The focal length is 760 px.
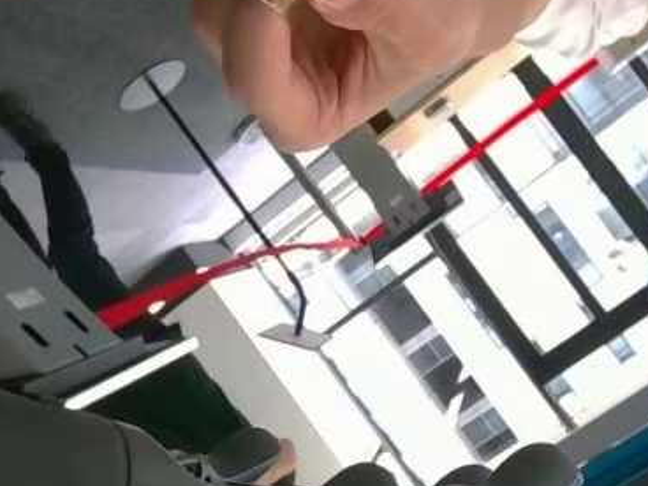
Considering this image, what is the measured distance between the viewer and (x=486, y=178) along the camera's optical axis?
5124 mm

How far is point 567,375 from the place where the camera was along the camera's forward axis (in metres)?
4.92

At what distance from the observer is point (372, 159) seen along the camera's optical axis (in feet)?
11.31

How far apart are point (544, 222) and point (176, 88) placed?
2.76 m

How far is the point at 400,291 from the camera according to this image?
5.37 meters

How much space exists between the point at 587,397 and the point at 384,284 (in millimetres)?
1567

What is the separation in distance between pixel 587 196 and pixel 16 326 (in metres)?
4.36

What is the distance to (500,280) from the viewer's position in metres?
5.09

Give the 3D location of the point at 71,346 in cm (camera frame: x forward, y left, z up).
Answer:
(108.9, 36.0, -14.9)

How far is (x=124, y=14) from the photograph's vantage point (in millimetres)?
2449

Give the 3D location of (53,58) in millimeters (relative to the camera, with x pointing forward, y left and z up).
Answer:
(2388, 825, 561)

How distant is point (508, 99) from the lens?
4.77 meters

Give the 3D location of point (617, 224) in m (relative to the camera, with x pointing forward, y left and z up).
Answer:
(4.767, -1.863, 0.114)

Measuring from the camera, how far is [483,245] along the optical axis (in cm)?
513.6

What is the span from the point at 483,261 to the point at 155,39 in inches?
120.55

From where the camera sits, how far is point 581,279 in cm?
486.2
